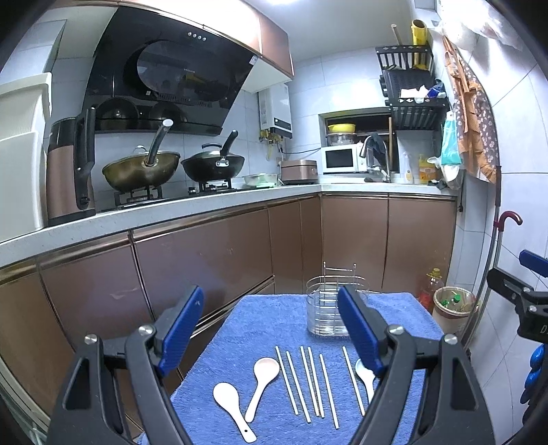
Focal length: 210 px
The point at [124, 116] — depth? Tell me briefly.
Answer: Around 70.4 centimeters.
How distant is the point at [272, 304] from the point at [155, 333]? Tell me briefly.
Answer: Somewhere around 58.3 centimeters.
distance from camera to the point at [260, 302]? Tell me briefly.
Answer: That's 64.1 centimeters.
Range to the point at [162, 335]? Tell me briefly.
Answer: I'd estimate 7.2 centimeters.
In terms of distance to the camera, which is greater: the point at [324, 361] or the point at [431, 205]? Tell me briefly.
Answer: I think the point at [431, 205].
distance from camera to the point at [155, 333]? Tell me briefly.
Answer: About 7.3 centimeters from the camera.
